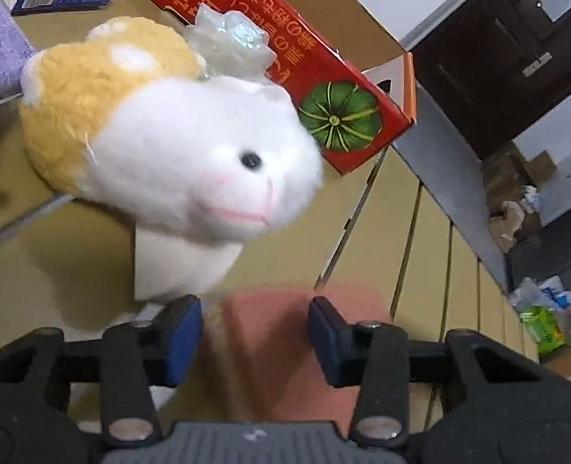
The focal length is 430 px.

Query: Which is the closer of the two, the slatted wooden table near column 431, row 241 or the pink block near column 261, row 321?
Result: the pink block
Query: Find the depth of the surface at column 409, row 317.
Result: 0.292 m
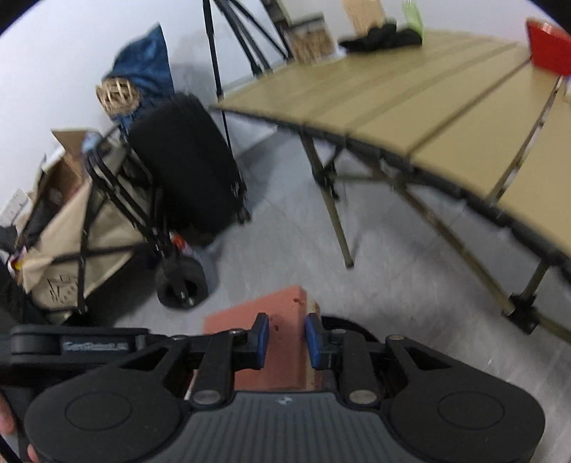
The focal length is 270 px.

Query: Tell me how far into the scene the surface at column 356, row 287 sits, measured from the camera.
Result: 0.669 m
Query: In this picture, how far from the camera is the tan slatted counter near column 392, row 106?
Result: 0.188 m
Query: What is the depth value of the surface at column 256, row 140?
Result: 1.262 m
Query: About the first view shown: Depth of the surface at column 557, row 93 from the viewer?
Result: 2.992 m
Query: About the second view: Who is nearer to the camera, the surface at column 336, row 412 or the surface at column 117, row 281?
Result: the surface at column 336, row 412
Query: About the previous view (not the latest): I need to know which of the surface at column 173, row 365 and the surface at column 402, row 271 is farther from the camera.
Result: the surface at column 402, row 271
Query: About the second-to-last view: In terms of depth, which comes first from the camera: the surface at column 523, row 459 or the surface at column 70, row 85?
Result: the surface at column 523, row 459
